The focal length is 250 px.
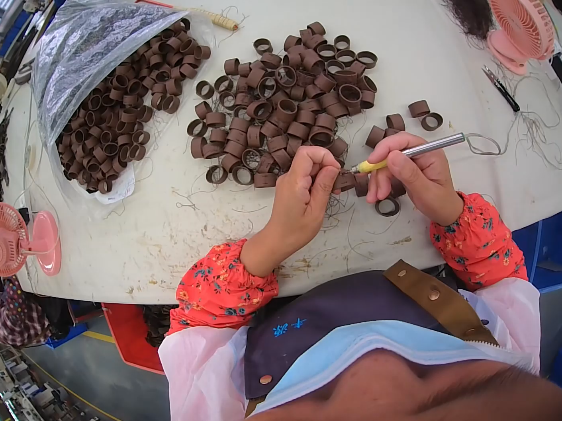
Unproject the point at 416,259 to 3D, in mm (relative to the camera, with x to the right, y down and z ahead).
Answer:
(203, 74, 322)

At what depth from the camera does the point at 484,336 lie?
14.2 centimetres

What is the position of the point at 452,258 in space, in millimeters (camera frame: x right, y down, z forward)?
(228, 64, 261)

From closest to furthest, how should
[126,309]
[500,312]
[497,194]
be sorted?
[500,312], [497,194], [126,309]

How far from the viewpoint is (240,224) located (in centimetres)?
36.3

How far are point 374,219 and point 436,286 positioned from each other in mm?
152

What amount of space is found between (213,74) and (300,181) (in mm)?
264

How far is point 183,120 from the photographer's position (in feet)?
1.231

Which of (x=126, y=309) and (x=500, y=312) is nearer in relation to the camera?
(x=500, y=312)

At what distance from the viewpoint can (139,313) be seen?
1.026 meters

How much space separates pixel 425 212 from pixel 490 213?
0.114 metres

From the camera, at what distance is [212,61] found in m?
0.353

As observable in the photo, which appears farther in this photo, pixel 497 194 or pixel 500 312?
pixel 497 194

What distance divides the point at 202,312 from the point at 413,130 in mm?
392

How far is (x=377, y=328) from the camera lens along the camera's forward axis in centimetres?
9.2

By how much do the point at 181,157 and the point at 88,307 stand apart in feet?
5.329

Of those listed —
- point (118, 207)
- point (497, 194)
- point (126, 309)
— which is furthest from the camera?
point (126, 309)

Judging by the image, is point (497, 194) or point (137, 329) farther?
point (137, 329)

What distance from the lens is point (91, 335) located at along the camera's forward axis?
1.226m

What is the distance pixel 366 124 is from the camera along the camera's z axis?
32.0 cm

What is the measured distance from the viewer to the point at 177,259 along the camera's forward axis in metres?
0.384

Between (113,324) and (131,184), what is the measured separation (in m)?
0.915

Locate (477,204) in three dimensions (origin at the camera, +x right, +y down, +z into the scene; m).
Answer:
(0.250, -0.008, 0.236)
